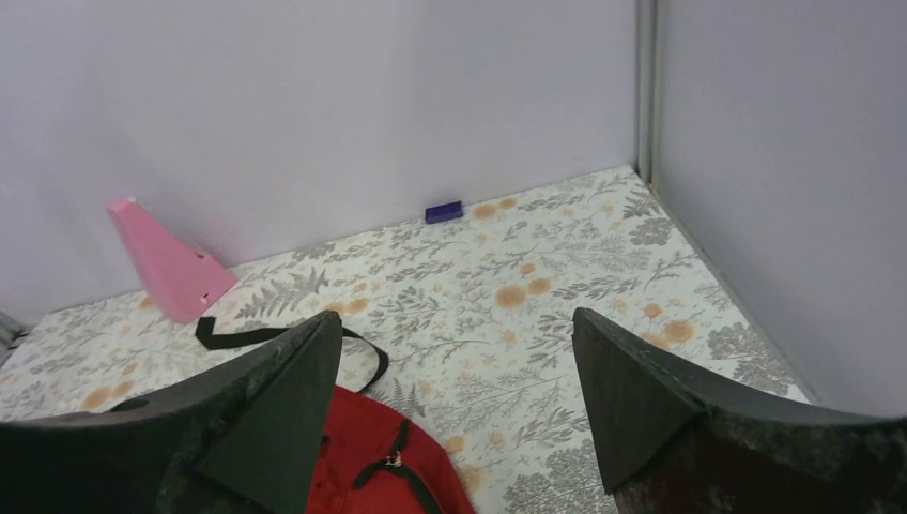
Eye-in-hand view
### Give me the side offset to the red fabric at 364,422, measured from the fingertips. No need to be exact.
89 mm to the left.

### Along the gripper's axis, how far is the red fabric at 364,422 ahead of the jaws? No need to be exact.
84 mm.

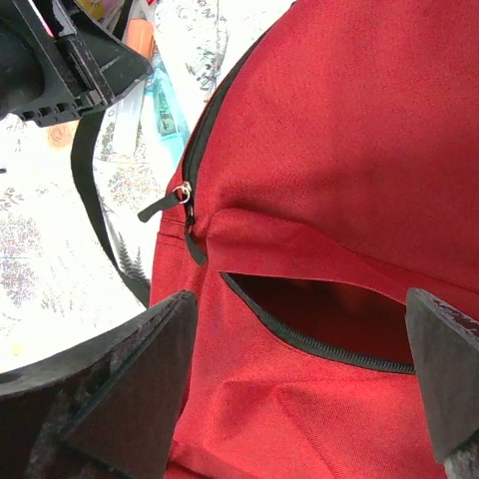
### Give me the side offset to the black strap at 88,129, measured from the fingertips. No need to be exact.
212 mm to the left.

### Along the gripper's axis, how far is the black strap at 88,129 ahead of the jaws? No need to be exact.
278 mm.

